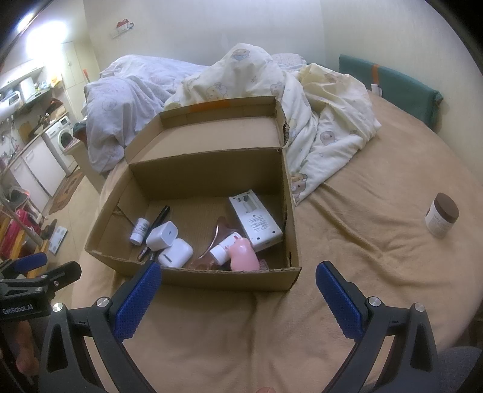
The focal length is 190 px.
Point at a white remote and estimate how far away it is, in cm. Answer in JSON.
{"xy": [255, 218], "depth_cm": 27.3}
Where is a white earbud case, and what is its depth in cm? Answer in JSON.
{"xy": [175, 257], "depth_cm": 26.6}
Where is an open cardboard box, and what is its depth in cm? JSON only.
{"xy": [211, 280], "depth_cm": 19.7}
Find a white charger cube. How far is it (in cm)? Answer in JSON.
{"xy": [162, 234], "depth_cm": 26.9}
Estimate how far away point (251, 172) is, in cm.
30.3
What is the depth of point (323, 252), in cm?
25.7
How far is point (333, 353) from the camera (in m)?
0.16
